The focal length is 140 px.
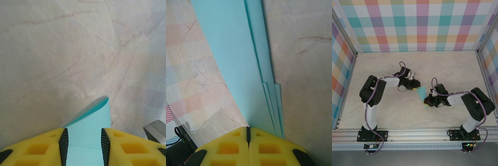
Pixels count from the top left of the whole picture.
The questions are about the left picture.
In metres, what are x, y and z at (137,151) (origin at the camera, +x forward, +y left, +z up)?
(0.069, -0.028, -0.035)

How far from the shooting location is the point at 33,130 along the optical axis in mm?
78

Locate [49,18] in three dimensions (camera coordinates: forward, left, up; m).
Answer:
(0.073, 0.018, 0.035)

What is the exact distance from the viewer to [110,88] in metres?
0.131

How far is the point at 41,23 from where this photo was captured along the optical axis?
0.070m

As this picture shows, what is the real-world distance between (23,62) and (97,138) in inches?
3.85

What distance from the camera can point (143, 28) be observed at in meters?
0.163

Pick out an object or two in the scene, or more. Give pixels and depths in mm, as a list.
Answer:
- paper plane (90, 124): 117 mm

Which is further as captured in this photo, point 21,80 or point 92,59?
point 92,59

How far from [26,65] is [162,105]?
0.326 m

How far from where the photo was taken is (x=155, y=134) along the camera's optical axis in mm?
154

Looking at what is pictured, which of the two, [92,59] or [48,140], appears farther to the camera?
[92,59]

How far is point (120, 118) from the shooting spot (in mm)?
160

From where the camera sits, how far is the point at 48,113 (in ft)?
0.273

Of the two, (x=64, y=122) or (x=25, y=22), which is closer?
(x=25, y=22)

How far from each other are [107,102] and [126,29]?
7.4 centimetres

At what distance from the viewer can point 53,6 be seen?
74mm

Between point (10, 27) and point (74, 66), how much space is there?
44 millimetres
